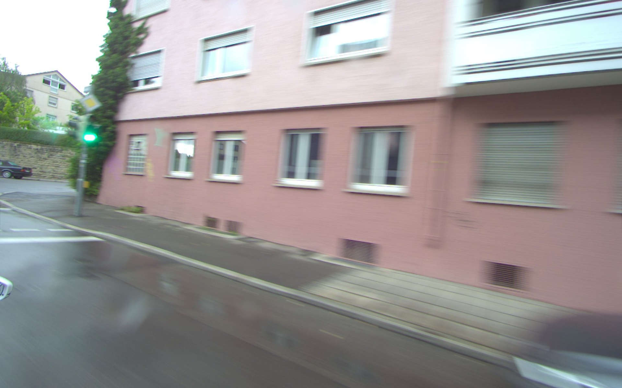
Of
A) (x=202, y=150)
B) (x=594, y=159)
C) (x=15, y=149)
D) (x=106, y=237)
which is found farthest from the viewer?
(x=15, y=149)

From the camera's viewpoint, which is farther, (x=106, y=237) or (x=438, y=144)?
(x=106, y=237)

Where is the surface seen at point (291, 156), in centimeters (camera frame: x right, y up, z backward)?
(-67, 144, -1044)

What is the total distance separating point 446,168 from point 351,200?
224cm

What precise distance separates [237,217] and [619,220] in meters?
8.52

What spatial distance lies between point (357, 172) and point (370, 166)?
14.5 inches

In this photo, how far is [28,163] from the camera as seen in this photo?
28.6m

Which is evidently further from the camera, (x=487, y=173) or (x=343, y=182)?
(x=343, y=182)

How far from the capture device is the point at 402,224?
7.12m

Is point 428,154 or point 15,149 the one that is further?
point 15,149

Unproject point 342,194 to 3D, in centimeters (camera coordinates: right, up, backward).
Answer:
(74, 19, -790)

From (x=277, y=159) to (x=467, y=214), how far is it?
500 cm

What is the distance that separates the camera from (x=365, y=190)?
7.75 m

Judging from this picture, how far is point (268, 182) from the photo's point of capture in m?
9.08

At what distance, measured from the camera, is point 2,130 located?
2839 centimetres

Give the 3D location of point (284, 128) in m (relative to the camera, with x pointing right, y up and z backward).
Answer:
(-0.76, 1.99, -8.87)

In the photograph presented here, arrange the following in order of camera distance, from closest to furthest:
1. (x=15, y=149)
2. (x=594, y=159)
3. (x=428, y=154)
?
(x=594, y=159) → (x=428, y=154) → (x=15, y=149)

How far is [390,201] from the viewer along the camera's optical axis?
23.9 ft

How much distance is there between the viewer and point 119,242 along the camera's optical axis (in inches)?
293

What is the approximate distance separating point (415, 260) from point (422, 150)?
7.58 feet

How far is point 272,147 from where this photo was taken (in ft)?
29.8

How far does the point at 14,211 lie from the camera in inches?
414

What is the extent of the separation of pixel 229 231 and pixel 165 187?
335 centimetres
